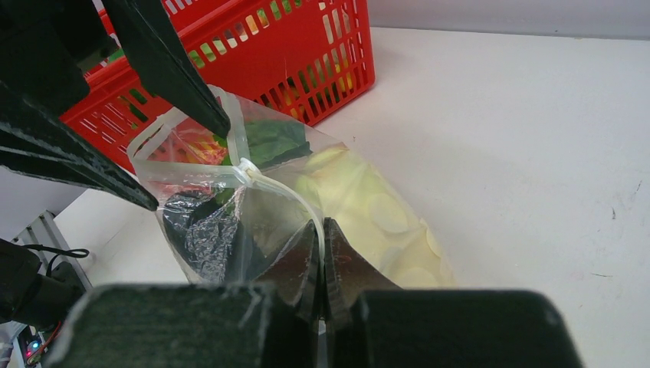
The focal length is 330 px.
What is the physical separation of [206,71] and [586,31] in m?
0.54

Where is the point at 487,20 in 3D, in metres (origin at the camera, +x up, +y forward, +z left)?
(0.278, 0.548, -0.269)

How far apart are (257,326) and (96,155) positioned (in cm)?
14.7

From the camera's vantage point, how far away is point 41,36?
0.15 m

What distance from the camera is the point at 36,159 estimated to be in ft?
0.50

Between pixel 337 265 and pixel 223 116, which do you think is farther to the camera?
pixel 223 116

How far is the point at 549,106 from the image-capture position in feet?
1.38

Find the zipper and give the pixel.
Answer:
(304, 204)

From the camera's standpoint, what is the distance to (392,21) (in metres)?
0.66

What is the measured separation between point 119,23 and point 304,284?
0.521ft

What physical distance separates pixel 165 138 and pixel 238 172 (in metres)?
0.06

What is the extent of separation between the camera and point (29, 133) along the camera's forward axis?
12.6cm

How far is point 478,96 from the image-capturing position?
470mm

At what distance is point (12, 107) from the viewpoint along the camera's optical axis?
0.12m

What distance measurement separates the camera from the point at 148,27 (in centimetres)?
15.3

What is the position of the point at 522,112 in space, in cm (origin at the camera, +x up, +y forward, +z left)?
(9.8, 42.9, -25.7)

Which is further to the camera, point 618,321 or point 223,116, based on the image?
point 618,321

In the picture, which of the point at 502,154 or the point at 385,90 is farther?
the point at 385,90
